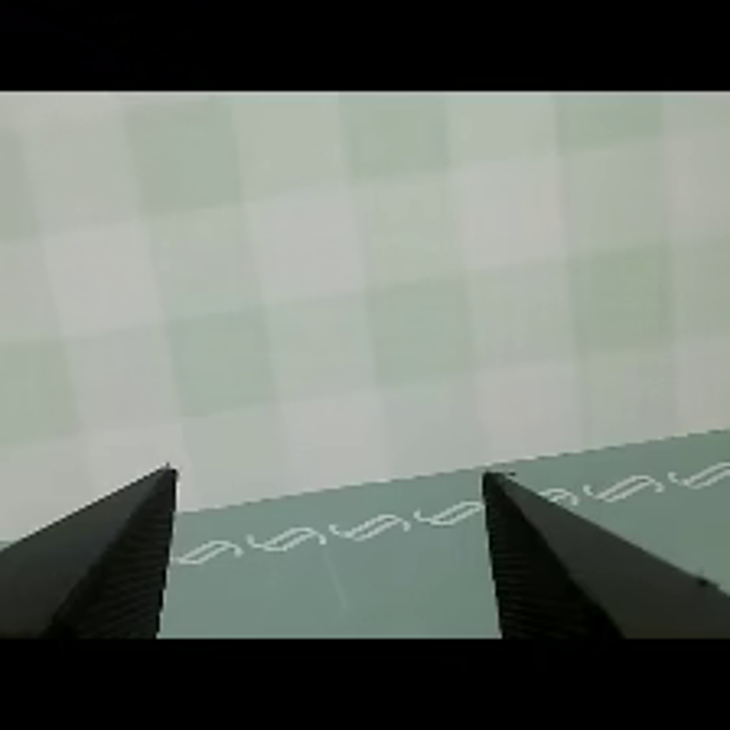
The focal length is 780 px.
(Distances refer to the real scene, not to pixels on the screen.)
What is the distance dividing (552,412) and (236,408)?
12.4cm

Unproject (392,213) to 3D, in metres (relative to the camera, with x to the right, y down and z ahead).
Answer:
(0.020, -0.061, 0.290)

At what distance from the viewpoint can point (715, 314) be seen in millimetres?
300

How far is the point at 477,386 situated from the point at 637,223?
0.085 meters

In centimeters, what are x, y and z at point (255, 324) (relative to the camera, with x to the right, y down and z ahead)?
(-3.2, -2.0, 29.8)

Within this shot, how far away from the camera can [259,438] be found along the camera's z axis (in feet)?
1.010

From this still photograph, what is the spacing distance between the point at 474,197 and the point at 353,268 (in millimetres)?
52

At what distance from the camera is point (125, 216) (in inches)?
11.38

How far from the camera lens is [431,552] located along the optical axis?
31.9 cm

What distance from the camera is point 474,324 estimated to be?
30.0cm

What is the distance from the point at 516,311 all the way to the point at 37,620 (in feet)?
0.817

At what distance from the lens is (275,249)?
0.292 meters

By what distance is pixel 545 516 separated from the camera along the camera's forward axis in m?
0.101

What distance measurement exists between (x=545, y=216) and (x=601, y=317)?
0.045m

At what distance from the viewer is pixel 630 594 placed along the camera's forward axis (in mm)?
81

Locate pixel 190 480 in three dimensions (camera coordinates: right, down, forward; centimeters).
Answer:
(-5.9, 4.1, 31.1)

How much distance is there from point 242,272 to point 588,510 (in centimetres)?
16.7

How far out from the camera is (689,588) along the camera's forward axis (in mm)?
82
